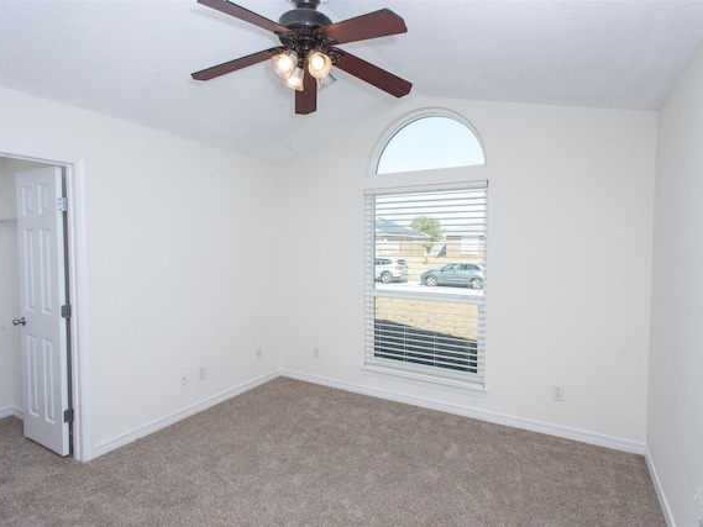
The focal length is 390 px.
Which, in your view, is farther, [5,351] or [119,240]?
[5,351]

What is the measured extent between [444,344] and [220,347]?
7.11 feet

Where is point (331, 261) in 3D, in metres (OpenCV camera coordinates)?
(-0.20, -0.03, 4.13)

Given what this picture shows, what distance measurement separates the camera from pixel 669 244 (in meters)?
2.25

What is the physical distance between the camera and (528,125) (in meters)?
3.08

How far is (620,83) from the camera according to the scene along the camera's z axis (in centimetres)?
227

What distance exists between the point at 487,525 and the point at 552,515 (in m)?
0.40

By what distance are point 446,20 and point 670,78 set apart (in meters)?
1.33

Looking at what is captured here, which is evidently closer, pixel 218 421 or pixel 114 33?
pixel 114 33

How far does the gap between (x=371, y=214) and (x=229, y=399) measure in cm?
232

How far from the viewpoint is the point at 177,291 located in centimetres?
346

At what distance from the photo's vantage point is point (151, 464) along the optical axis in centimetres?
276

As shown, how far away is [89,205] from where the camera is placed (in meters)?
2.82

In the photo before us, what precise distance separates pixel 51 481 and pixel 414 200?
341 centimetres

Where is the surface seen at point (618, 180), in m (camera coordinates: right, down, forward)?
(1.95, -0.61, 2.76)

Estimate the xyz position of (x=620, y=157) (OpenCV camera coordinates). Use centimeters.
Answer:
(196, -77, 275)

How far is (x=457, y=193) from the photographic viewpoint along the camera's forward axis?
11.4ft

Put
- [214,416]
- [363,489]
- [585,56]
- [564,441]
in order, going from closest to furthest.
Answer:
1. [585,56]
2. [363,489]
3. [564,441]
4. [214,416]

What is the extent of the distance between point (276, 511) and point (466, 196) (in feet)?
9.03

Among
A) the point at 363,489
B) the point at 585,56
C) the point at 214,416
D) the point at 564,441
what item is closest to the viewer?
the point at 585,56

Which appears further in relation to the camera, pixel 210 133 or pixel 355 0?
pixel 210 133

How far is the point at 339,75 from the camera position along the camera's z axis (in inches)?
115

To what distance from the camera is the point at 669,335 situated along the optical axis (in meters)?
2.21
